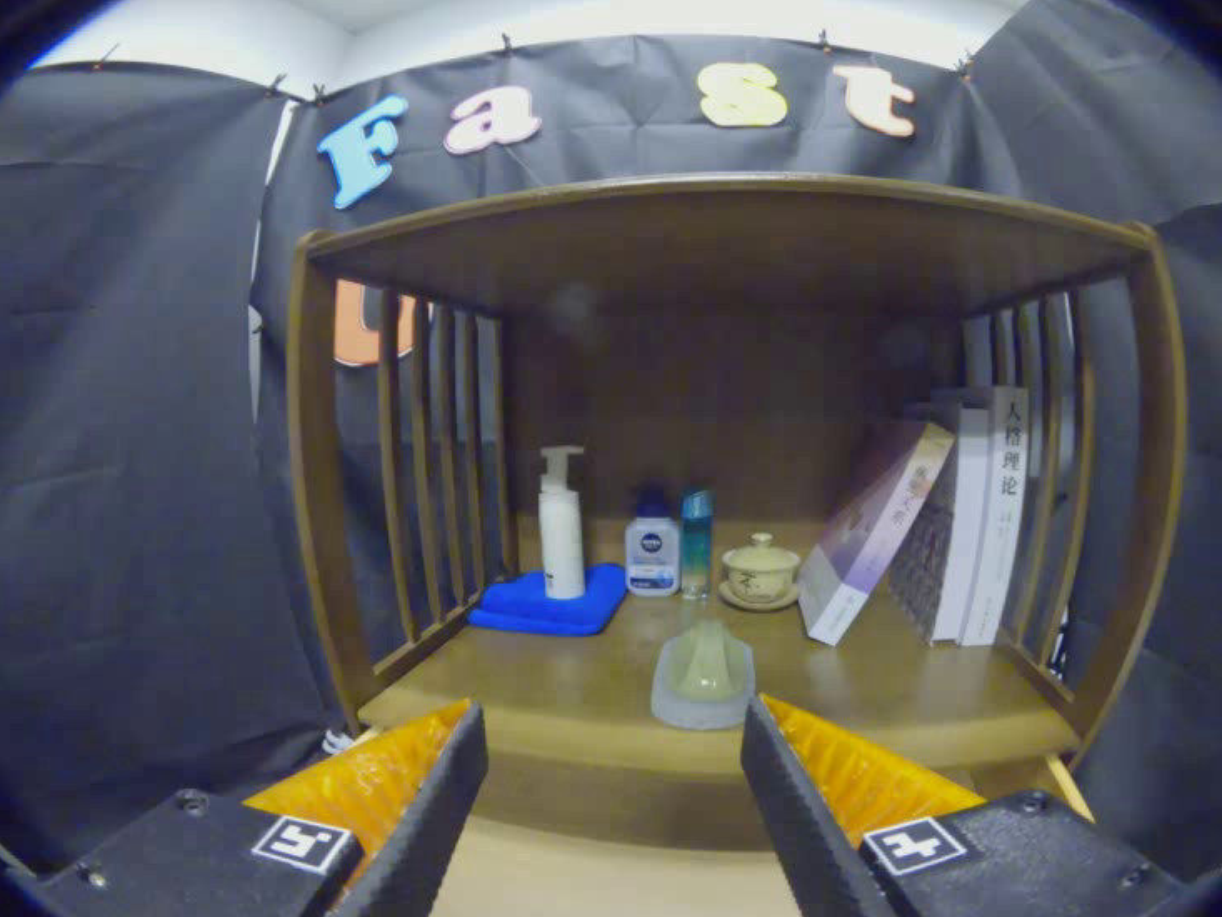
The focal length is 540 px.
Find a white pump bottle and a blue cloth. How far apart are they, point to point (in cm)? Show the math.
White pump bottle: at (554, 501), depth ≈ 56.1 cm
Blue cloth: at (517, 609), depth ≈ 51.8 cm
Difference across the image ≈ 12.8 cm
Depth difference = 56.1 - 51.8 = 4.3 cm
Straight-line distance = sqrt(difference across the image^2 + depth difference^2) = sqrt(12.8^2 + 4.3^2) = 13.5 cm
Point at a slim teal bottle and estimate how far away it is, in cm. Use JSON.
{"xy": [696, 546], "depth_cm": 57.9}
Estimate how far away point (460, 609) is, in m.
0.515
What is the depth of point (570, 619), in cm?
50.5
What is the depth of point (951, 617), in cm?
40.9
